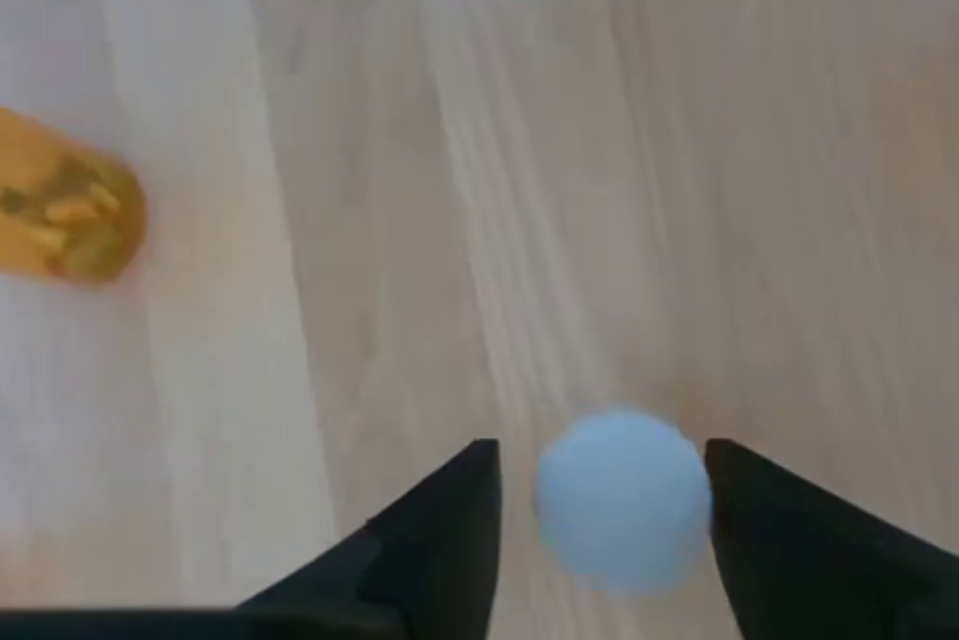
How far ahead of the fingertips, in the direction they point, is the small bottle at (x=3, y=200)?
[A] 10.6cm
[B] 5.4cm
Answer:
[B] 5.4cm
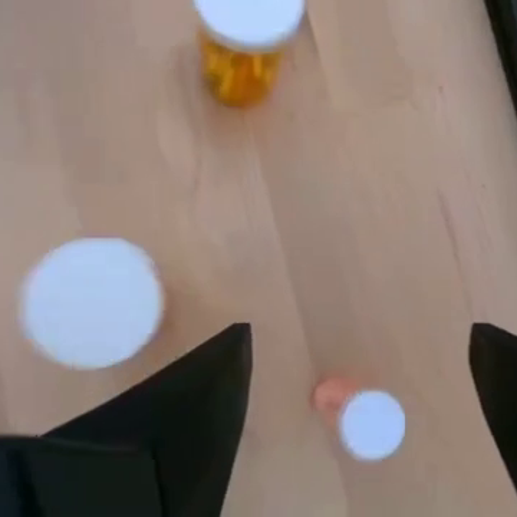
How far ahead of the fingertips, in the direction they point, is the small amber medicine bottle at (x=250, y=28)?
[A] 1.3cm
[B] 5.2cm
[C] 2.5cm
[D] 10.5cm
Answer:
[D] 10.5cm
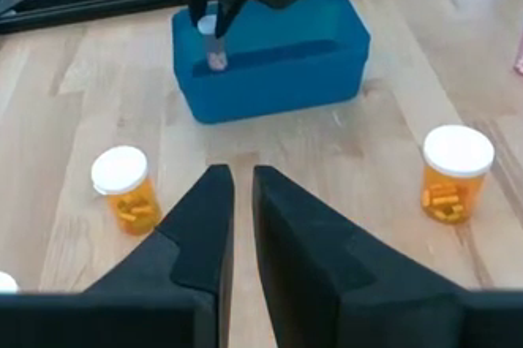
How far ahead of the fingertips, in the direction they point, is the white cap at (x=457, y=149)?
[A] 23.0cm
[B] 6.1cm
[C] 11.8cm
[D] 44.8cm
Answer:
[A] 23.0cm
